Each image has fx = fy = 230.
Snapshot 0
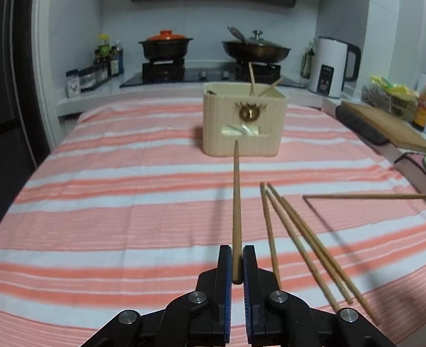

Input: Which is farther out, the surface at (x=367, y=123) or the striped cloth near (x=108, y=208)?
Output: surface at (x=367, y=123)
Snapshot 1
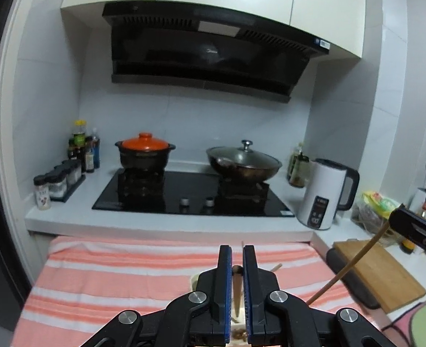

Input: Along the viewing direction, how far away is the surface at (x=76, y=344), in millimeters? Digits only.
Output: 287
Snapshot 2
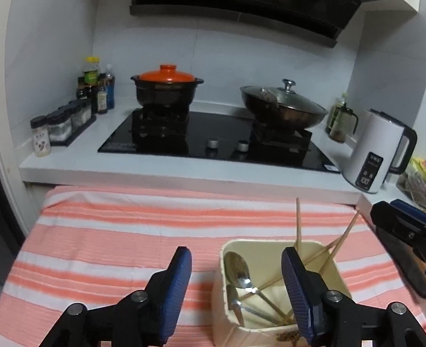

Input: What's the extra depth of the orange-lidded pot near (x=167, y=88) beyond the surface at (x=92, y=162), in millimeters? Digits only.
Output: 117
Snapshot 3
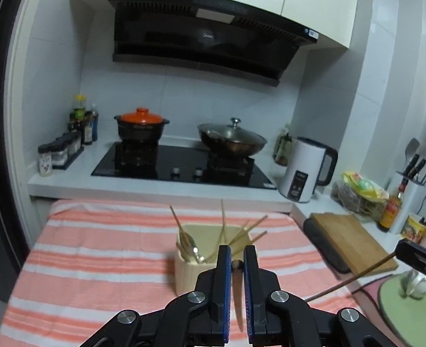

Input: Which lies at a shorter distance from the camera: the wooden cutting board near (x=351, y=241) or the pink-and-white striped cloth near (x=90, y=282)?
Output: pink-and-white striped cloth
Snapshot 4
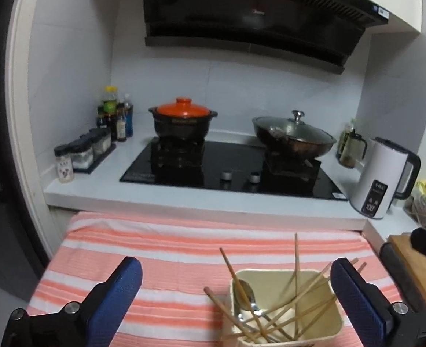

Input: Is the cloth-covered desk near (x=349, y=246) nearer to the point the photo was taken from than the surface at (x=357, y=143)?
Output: yes
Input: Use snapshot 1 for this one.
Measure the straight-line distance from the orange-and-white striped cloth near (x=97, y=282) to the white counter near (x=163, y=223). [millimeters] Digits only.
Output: 277
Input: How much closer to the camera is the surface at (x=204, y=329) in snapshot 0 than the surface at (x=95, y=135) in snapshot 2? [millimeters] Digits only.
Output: 619
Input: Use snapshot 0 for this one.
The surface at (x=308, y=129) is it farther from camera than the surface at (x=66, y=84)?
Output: no
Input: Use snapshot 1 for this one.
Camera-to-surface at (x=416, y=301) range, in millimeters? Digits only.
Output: 352
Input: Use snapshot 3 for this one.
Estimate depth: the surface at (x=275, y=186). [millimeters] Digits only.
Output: 946
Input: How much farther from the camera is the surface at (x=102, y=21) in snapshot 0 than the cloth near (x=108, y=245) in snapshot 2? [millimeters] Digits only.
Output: 594
